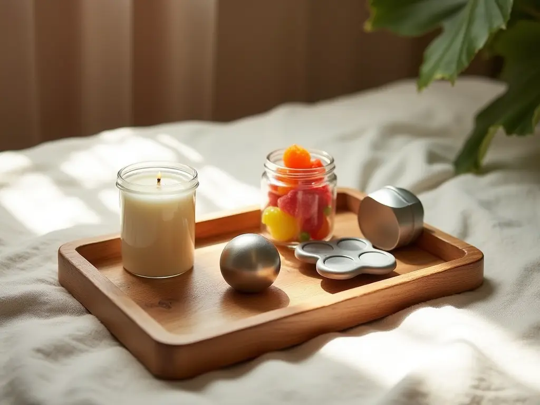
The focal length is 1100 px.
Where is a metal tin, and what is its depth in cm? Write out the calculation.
Location: (391, 218)
Edges: (358, 220), (423, 215)
Apparent size = sqrt((423 - 358)**2 + (220 - 215)**2) = 65 px
Actual size ~ 5.8 cm
Distance from the camera = focal length * actual size / apparent size = 1100 * 5.8 / 65 = 98.2 cm
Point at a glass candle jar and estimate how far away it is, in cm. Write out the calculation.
Location: (157, 218)
Edges: (157, 162), (158, 277)
Apparent size = sqrt((158 - 157)**2 + (277 - 162)**2) = 115 px
Actual size ~ 9.4 cm
Distance from the camera = focal length * actual size / apparent size = 1100 * 9.4 / 115 = 89.9 cm
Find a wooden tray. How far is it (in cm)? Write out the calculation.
Location: (252, 321)
Edges: (84, 306), (482, 273)
Apparent size = sqrt((482 - 84)**2 + (306 - 273)**2) = 399 px
Actual size ~ 31.8 cm
Distance from the camera = focal length * actual size / apparent size = 1100 * 31.8 / 399 = 87.7 cm
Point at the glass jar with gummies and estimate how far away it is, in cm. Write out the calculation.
Location: (297, 195)
Edges: (293, 246), (301, 147)
Apparent size = sqrt((301 - 293)**2 + (246 - 147)**2) = 99 px
Actual size ~ 8.9 cm
Distance from the camera = focal length * actual size / apparent size = 1100 * 8.9 / 99 = 98.9 cm
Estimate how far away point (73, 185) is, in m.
1.138
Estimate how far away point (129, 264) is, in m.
0.916
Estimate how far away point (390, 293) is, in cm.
87.8
